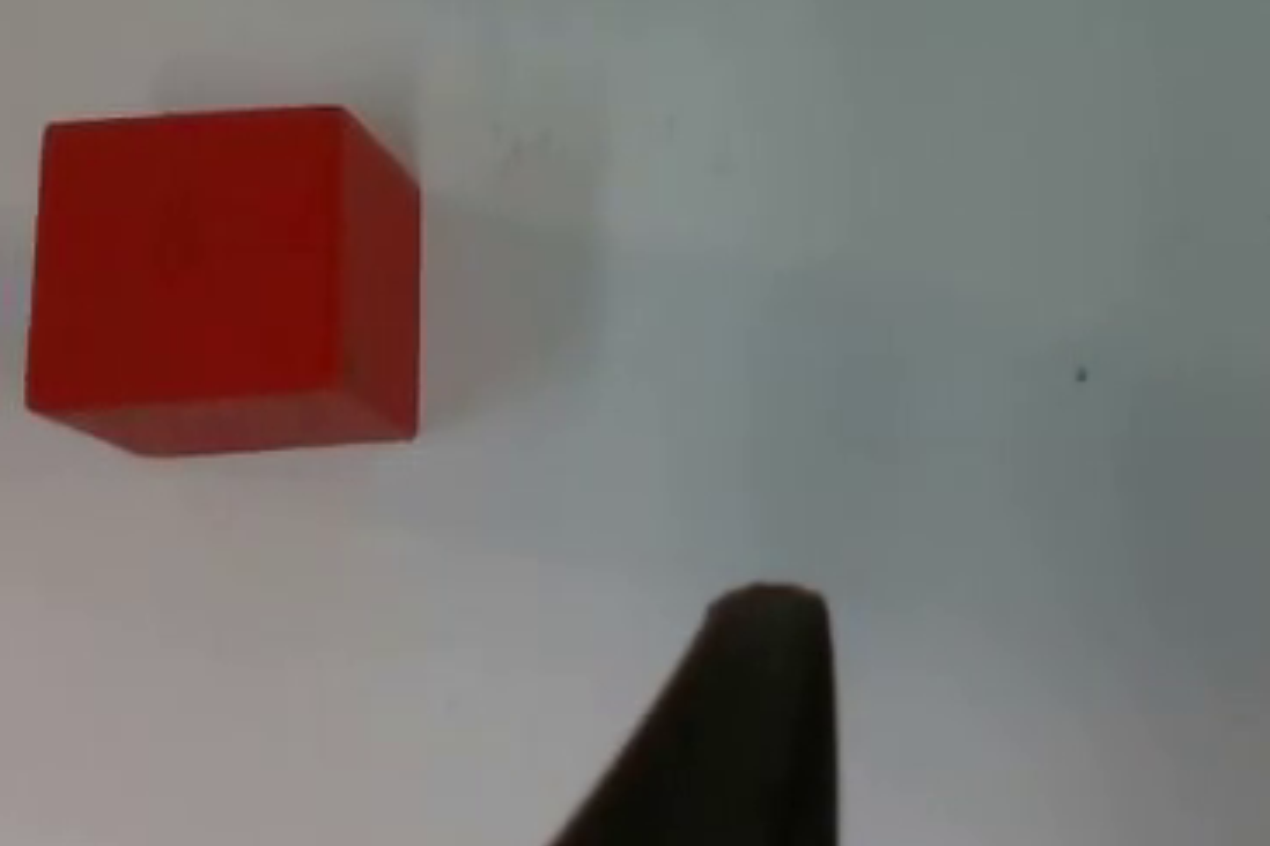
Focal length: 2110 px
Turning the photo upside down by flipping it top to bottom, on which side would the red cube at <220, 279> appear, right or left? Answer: left
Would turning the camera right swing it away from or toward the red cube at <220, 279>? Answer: away from
